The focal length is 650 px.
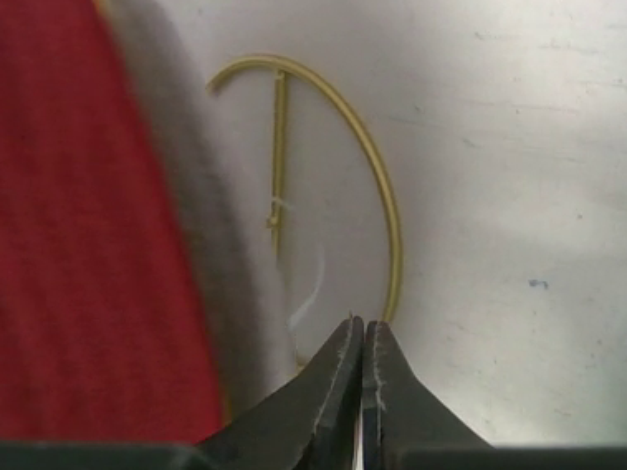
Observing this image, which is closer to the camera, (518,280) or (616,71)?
(616,71)

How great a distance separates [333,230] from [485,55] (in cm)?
10.0

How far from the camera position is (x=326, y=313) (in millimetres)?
285

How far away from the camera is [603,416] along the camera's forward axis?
194 millimetres

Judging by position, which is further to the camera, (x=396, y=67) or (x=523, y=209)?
(x=396, y=67)

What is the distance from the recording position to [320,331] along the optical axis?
11.47 inches

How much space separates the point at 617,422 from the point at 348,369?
0.411 ft

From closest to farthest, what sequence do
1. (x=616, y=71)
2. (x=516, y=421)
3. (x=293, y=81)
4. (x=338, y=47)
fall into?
(x=616, y=71)
(x=516, y=421)
(x=338, y=47)
(x=293, y=81)

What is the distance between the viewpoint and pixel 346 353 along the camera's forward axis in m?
0.117

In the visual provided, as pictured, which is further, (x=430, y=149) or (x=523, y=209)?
(x=430, y=149)

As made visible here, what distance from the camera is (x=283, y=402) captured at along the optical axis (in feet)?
0.310

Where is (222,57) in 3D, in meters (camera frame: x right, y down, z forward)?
(-0.039, -0.078, 0.295)

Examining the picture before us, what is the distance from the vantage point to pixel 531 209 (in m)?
0.197

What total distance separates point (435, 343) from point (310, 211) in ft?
0.256

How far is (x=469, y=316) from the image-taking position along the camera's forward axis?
0.226 m

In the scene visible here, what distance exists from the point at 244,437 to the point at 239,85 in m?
0.229

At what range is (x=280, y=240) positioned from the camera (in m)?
0.297

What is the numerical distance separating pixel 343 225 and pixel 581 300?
0.339ft

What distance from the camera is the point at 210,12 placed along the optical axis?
293mm

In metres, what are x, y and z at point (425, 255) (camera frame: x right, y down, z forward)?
(0.041, 0.008, 0.234)

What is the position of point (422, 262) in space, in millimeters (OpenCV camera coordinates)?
(40, 10, 236)

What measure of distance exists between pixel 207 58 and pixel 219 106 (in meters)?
0.022

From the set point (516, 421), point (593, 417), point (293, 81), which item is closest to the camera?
point (593, 417)
